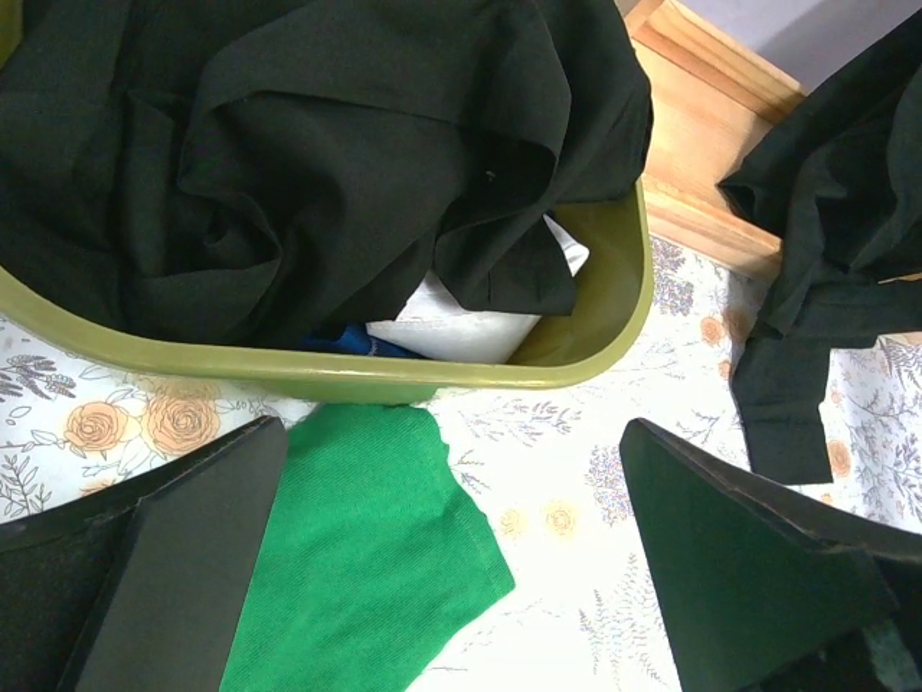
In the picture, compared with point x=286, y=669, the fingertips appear higher.
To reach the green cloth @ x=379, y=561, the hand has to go left.
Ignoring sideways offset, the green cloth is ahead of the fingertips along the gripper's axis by 3 centimeters.
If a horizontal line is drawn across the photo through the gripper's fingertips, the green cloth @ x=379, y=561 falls below it.
